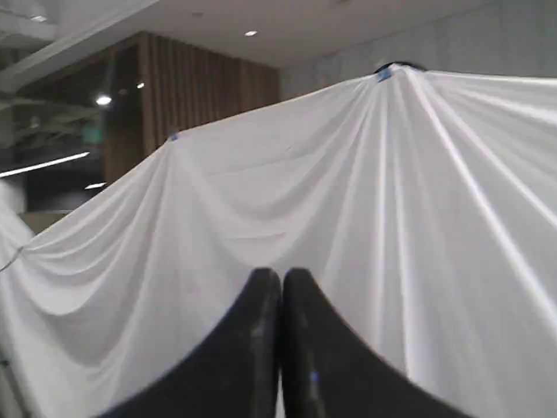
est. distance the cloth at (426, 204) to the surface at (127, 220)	1.57 m
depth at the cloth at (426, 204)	1.52 m
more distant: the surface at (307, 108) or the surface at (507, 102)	the surface at (307, 108)
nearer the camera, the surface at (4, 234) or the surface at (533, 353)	the surface at (533, 353)
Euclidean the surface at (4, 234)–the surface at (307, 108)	1.99 m
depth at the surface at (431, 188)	1.52 m
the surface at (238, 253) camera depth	2.09 m
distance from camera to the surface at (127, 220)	2.58 m
